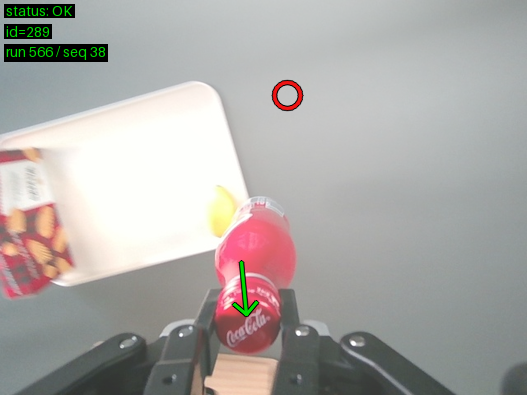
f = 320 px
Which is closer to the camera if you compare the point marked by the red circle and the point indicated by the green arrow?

point indicated by the green arrow

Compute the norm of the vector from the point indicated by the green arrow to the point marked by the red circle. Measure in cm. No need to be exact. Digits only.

42

